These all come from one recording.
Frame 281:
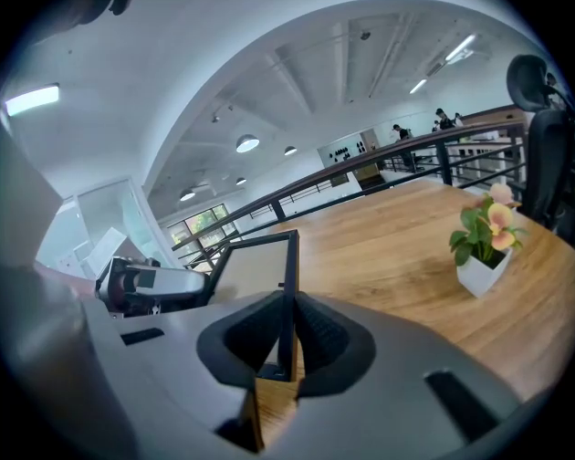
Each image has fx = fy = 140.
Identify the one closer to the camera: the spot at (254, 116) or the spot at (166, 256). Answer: The spot at (166, 256)
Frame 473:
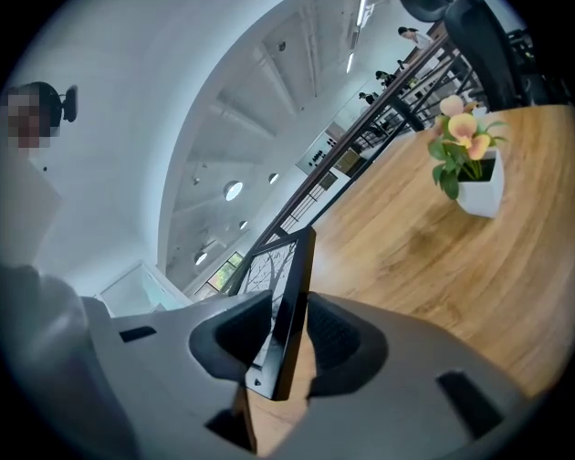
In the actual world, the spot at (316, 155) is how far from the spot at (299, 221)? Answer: 325.4 cm
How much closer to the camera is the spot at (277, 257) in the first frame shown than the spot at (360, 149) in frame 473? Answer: 462.9 cm
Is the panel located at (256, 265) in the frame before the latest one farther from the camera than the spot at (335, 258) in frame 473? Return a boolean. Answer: False
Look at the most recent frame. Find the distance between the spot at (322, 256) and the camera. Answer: 46.8 cm
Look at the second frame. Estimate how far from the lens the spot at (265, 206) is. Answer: 659.4 cm
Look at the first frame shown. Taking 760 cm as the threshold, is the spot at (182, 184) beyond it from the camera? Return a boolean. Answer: False
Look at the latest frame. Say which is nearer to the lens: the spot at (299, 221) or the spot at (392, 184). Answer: The spot at (392, 184)
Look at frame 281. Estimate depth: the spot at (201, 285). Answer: 12.6 cm
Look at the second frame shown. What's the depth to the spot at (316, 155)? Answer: 596.7 cm
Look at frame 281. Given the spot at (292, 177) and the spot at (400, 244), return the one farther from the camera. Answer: The spot at (292, 177)
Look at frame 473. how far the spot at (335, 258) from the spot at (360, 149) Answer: 625.0 cm
